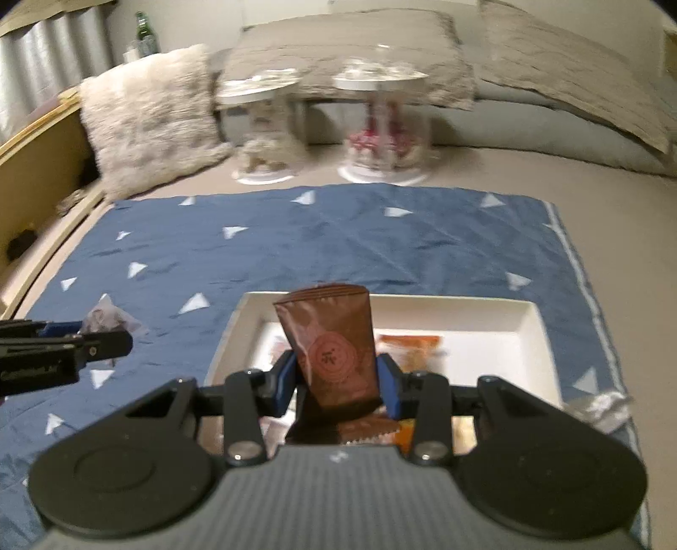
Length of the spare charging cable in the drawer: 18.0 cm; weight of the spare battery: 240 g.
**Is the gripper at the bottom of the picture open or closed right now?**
It is partly open, with its fingers closed around a brown packet.

**Where along the depth axis is the point at (568, 298), counting from the camera? Answer in a sentence.**
Along the camera's viewing axis, the point at (568, 298) is 34.7 centimeters out.

**Compared with the point at (360, 18), is the brown snack packet near (332, 347) farther from the camera?**
no

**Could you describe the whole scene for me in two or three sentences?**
A black gripper with blue fingertips is holding a brown packet above a white box with more wrapped items in it. The box sits on a blue cloth with white triangles, spread over a beige surface that looks like a bed. Pillows and two clear containers with white tops are at the back, and part of another black gripper shows on the left.

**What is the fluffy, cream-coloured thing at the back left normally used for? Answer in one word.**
Cushioning

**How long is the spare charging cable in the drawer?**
The spare charging cable is 18.0 cm long.

**How much is the distance from the point at (364, 487) to the brown snack packet near (332, 347)? Answer in a sentence.**
The point at (364, 487) and the brown snack packet near (332, 347) are 8.1 centimeters apart.

